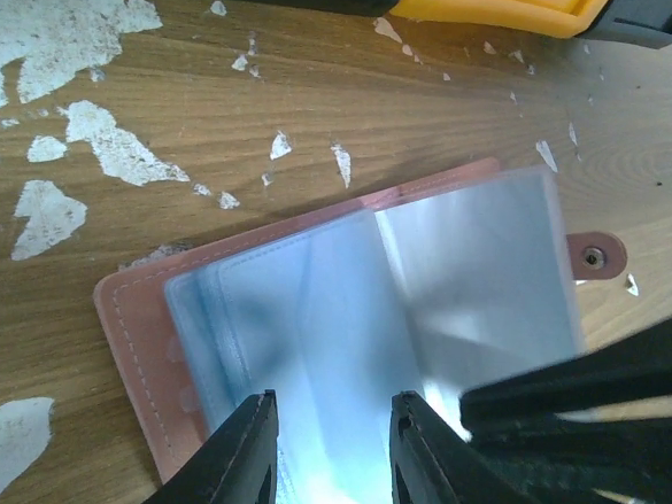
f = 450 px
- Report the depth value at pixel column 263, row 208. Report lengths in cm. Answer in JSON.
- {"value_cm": 13.3}
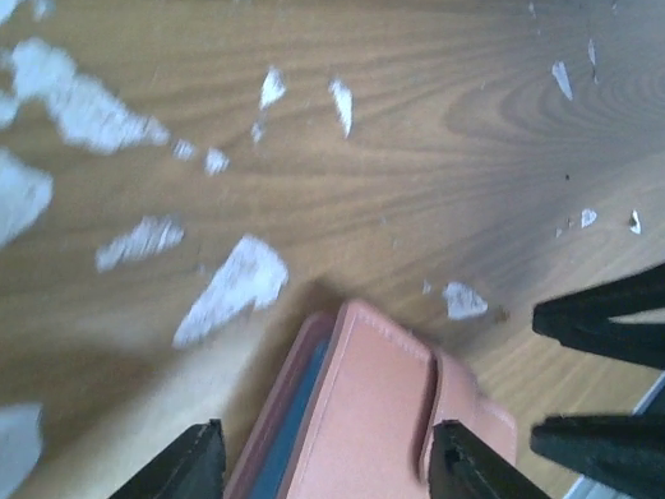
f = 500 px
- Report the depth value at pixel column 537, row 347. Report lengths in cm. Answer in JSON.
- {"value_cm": 22.9}
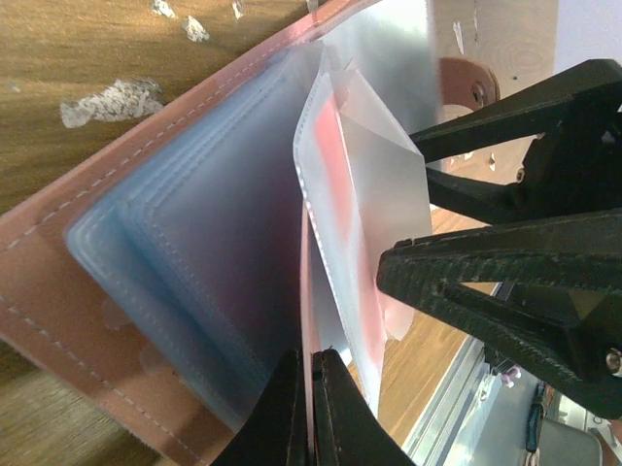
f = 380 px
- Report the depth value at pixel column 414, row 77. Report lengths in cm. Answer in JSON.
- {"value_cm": 15.2}
